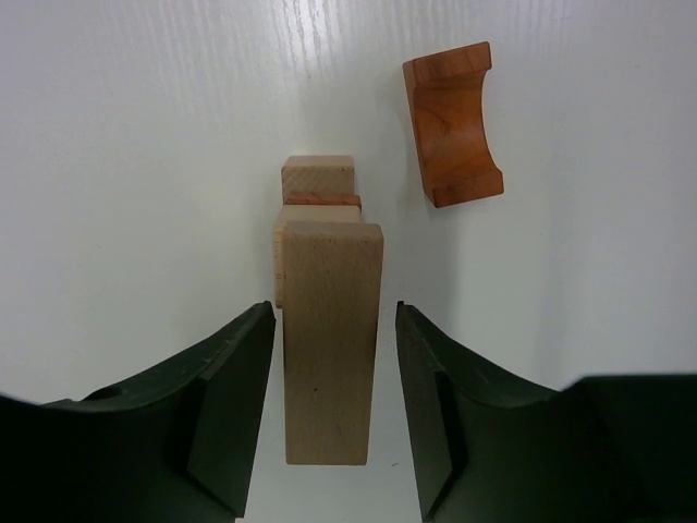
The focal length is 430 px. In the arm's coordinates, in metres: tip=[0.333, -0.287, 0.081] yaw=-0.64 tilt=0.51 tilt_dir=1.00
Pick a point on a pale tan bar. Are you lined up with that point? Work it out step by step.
Pale tan bar: at (332, 350)
Going straight down, the gripper lands at: (333, 314)
Error right in the picture ≈ 0.001 m
Error up in the picture ≈ -0.005 m
Picture right, in the arm's axes = (cos(yaw), sin(yaw)) = (cos(-0.64), sin(-0.64)) = (0.802, -0.597)
Picture up, in the arm's axes = (-sin(yaw), cos(yaw)) = (0.597, 0.802)
Move = error right × picture right + error up × picture up = 0.001 × (0.802, -0.597) + (-0.005) × (0.597, 0.802) = (-0.002, -0.005) m
Goal = tip + move = (0.333, -0.287) + (-0.002, -0.005) = (0.331, -0.292) m
Distance to move = √((-0.002)² + (-0.005)²) = 0.005 m
Lined up (within 0.02 m)? 0.005 < 0.02, so yes
